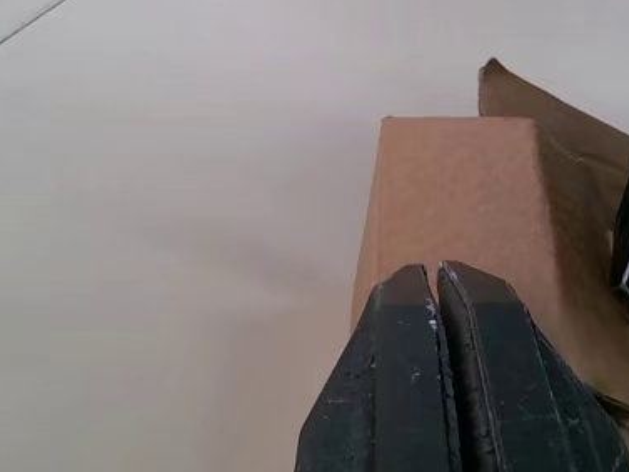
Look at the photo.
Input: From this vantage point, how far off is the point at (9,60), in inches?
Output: 9.8 inches
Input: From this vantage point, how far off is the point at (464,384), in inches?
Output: 2.6 inches
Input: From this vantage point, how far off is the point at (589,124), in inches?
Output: 6.0 inches
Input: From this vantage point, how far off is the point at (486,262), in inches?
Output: 4.2 inches
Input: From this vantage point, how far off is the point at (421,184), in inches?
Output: 5.0 inches
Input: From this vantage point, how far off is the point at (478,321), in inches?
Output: 2.8 inches
